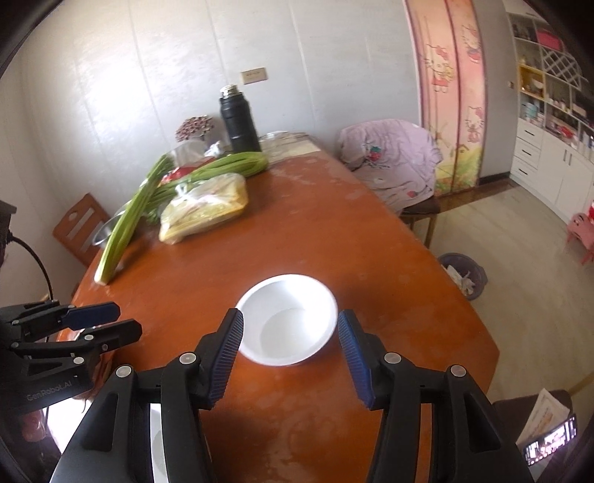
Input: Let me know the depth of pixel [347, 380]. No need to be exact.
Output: That's 8 inches.
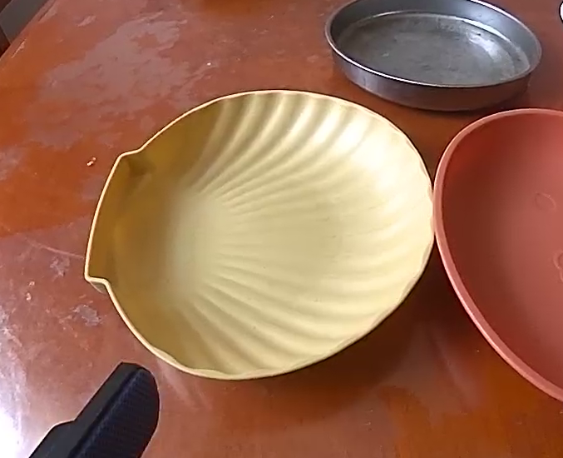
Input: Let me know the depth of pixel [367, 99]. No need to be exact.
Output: That's 11 inches.
